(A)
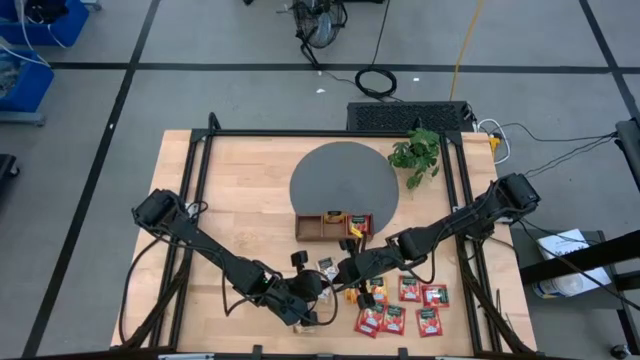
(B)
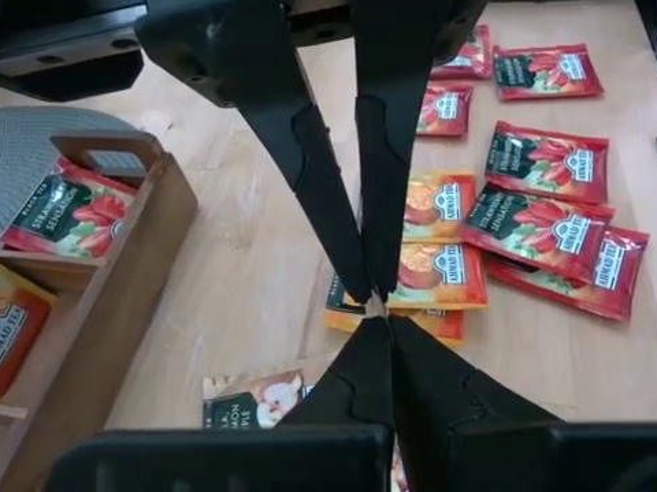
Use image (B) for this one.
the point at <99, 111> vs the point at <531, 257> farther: The point at <99, 111>.
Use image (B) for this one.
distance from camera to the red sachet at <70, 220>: 26 centimeters.
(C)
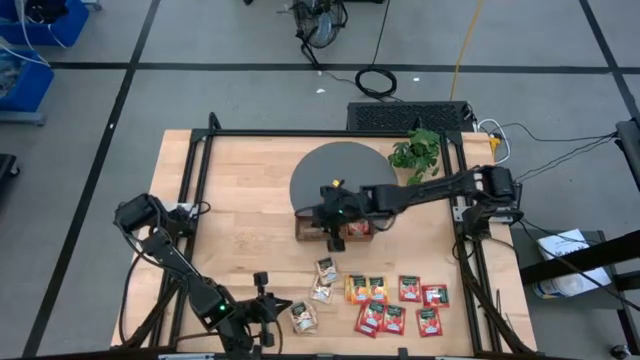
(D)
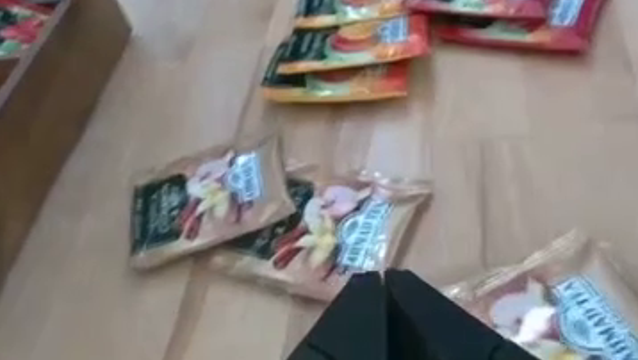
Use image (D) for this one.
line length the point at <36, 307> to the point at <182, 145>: 10 centimeters.
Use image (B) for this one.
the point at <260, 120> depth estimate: 10 centimeters.
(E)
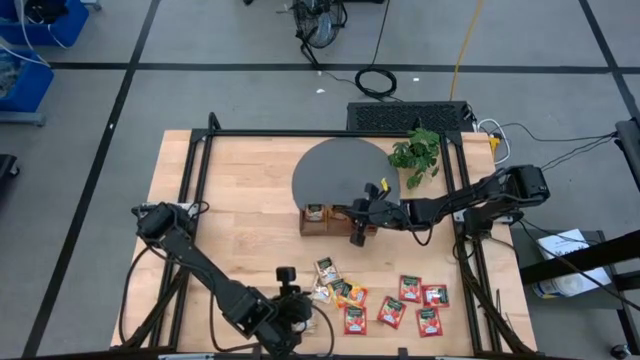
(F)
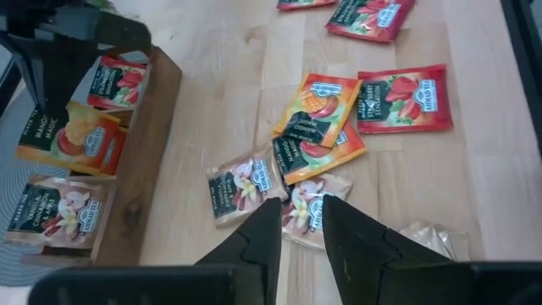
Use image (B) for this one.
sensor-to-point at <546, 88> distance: 33 centimeters.
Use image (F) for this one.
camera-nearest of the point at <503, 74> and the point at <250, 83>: The point at <503, 74>.
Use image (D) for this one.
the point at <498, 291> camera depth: 19 centimeters.
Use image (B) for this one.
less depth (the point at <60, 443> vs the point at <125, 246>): The point at <60, 443>.
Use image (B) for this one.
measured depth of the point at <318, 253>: 28 centimeters.
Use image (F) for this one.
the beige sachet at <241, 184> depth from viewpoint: 26 centimeters.
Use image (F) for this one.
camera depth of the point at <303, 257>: 23 centimeters.
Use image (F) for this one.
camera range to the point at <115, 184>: 26 centimeters.
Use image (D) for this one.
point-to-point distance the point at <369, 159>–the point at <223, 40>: 14 centimeters.
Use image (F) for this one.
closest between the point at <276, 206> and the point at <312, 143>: The point at <276, 206>.
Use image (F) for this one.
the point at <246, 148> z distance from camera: 28 centimeters.
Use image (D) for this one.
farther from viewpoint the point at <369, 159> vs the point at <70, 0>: The point at <70, 0>.
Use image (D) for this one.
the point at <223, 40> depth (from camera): 35 centimeters.
